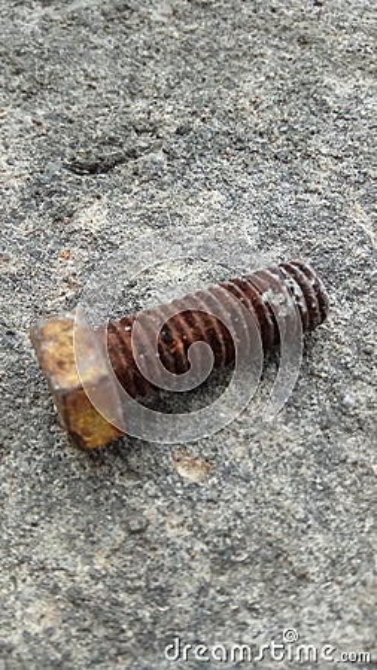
Input: Width of the bolt thread please. [centimeters]
Output: My estimate is 0.9 centimetres.
Input: Along its longest axis, how long is the bolt thread? [centimeters]
Output: It's about 2.7 centimetres long.
Input: What distance is the bolt thread from the camera at? [centimeters]
Output: Depth: 18.3 centimetres.
Input: How far does the bolt head extend at its longest? [centimeters]
Output: I make the bolt head about 1.5 centimetres.
